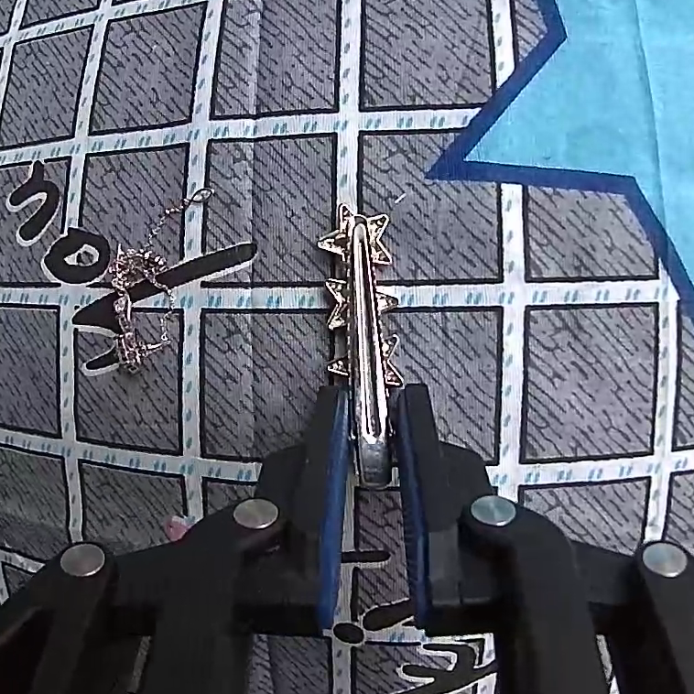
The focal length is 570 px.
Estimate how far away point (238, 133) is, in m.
0.14
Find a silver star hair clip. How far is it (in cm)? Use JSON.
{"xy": [360, 321], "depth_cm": 12.5}
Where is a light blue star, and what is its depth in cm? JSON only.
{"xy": [647, 115], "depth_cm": 12.6}
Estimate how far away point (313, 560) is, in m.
0.07
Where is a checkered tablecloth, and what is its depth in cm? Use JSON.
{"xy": [290, 24], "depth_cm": 13.8}
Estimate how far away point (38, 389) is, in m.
0.14
